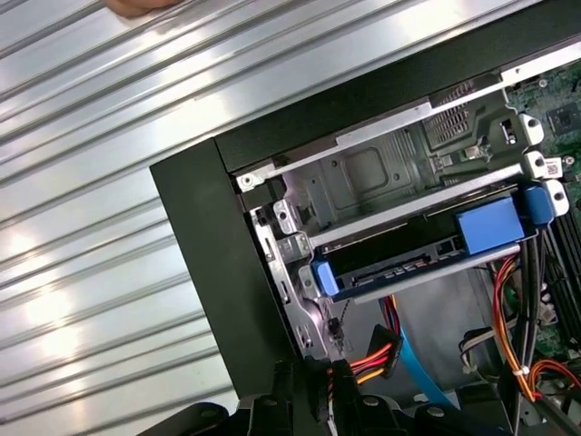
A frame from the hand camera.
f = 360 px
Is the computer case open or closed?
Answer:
It is open, with its inside parts showing.
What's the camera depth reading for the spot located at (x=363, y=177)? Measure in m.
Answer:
0.327 m
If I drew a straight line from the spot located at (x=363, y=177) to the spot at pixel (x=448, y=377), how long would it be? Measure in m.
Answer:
0.204 m
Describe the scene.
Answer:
An opened black computer case lies on a ridged, shiny metallic surface. Inside are metal brackets, blue plastic pieces, colourful wires and part of a green circuit board. Dark gripper parts show along the bottom edge.
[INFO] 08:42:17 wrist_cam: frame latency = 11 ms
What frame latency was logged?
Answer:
11 ms
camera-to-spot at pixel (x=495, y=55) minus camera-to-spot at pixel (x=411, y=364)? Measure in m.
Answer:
-0.062 m
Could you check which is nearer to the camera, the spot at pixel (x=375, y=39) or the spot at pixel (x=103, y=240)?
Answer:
the spot at pixel (x=375, y=39)
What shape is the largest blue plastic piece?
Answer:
It is roughly rectangular.
